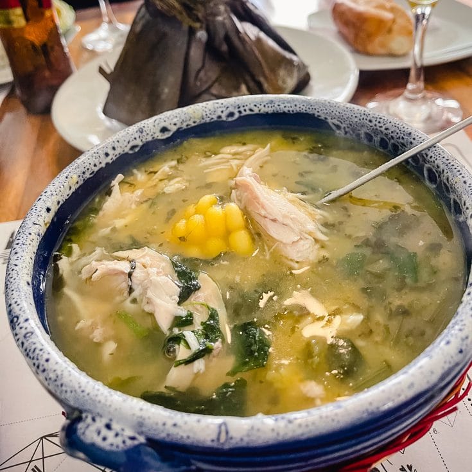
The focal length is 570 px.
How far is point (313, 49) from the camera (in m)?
0.42
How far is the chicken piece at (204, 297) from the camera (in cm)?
22.6
